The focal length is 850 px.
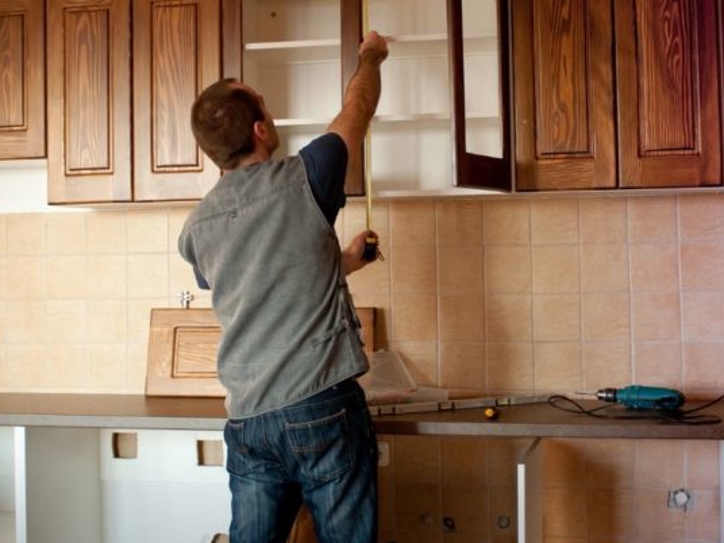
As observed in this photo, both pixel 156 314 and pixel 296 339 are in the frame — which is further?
pixel 156 314

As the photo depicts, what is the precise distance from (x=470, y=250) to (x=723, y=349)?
2.58 feet

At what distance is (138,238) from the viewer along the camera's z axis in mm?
2748

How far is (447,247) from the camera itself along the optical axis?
260 cm

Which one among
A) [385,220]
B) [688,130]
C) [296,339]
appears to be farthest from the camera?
[385,220]

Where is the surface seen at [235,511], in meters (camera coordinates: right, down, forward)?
(-0.27, 0.51, 1.80)

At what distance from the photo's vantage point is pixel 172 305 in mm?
2726

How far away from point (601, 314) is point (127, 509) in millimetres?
1577

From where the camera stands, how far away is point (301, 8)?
269 centimetres

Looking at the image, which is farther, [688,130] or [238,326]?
[688,130]

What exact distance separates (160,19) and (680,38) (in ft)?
4.69

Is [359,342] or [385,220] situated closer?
[359,342]

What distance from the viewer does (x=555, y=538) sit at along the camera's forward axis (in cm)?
255

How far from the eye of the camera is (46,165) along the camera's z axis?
274 centimetres

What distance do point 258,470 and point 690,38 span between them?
1.56 meters

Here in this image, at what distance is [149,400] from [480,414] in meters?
1.03

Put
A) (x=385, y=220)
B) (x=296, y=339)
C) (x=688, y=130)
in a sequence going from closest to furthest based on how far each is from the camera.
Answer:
(x=296, y=339), (x=688, y=130), (x=385, y=220)

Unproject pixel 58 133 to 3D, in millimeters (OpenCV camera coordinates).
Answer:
(-884, -404, 2470)

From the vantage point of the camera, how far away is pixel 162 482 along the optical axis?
264 cm

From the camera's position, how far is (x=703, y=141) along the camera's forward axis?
2214mm

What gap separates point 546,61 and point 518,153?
254mm

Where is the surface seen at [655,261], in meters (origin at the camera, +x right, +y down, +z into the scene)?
(0.87, -0.03, 2.52)

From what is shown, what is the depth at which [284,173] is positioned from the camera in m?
1.70
